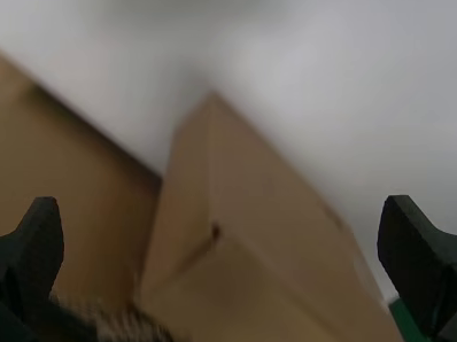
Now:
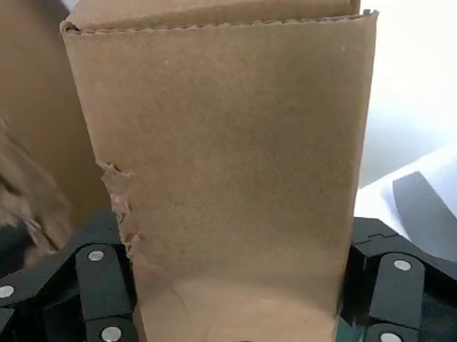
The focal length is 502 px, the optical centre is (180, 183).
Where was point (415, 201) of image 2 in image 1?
out of view
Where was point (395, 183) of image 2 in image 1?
out of view
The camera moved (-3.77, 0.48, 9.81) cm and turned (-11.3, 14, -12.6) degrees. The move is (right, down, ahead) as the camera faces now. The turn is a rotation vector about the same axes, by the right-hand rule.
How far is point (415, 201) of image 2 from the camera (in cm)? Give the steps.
Match in image 1: out of view, so can't triangulate
Estimated depth ≈ 83.5 cm
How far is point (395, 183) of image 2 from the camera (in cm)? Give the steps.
Match in image 1: out of view, so can't triangulate
Estimated depth ≈ 88.5 cm
